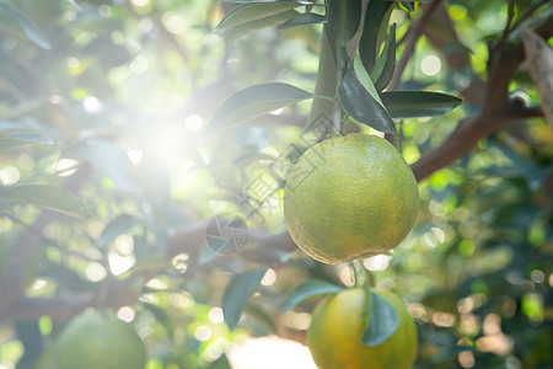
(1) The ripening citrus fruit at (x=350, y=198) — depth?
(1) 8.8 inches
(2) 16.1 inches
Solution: 2
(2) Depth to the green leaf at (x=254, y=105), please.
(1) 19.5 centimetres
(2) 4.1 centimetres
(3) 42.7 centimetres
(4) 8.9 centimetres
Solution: 3
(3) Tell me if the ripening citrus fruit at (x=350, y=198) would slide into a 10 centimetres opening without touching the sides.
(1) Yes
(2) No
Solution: 1
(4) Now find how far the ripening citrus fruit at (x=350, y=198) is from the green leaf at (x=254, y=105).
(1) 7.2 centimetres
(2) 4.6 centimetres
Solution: 1
